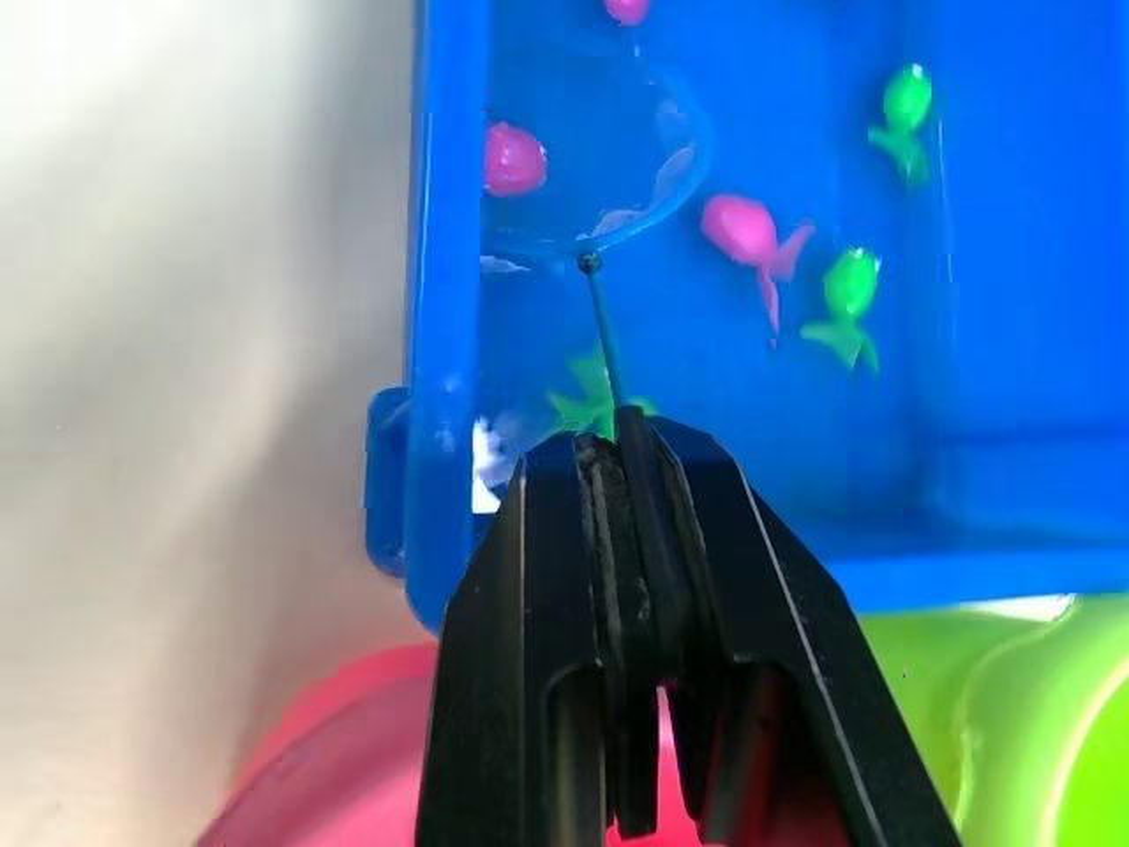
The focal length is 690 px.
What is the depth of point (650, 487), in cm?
7.3
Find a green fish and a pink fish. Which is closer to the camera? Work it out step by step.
Green fish: pixel (852, 277), depth: about 21.6 cm
Pink fish: pixel (515, 154), depth: about 18.5 cm
Comparison: 18.5 < 21.6
Closer to the camera: pink fish
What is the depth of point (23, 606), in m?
0.147
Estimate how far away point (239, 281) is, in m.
0.169
